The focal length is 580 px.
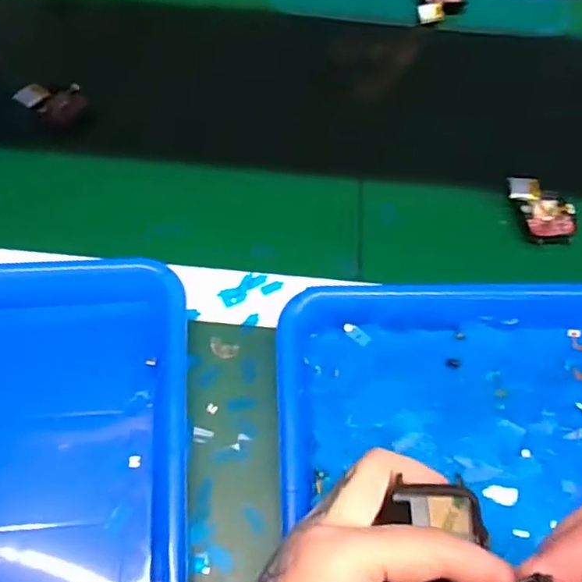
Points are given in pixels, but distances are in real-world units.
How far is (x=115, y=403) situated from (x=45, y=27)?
2.778 ft

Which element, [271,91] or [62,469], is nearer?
[62,469]

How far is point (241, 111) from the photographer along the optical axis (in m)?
1.13

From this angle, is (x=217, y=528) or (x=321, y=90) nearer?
(x=217, y=528)

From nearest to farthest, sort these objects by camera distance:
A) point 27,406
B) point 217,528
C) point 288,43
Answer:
point 217,528 < point 27,406 < point 288,43

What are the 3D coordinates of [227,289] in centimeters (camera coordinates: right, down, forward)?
(-4.3, -0.1, 38.9)

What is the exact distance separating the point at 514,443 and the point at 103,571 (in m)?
0.24

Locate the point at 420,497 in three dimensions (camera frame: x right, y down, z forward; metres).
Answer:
(0.052, 0.085, 0.235)

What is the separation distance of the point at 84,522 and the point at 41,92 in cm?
33.3

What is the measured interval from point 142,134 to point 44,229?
275mm

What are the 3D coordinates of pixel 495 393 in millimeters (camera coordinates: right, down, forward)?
(123, 62, 352)

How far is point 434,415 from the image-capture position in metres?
0.34

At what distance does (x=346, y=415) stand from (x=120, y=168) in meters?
0.94

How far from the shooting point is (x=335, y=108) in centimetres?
114.8

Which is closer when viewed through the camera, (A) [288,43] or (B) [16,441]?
(B) [16,441]

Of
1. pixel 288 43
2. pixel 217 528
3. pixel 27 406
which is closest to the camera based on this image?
pixel 217 528

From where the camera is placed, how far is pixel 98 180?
1.15 m

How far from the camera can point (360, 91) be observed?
112.8 cm

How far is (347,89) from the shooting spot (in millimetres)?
1127

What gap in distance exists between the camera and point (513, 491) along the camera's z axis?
0.32 m

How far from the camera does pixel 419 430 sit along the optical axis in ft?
1.11

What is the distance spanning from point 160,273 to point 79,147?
2.812ft

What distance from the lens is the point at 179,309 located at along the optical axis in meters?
0.35
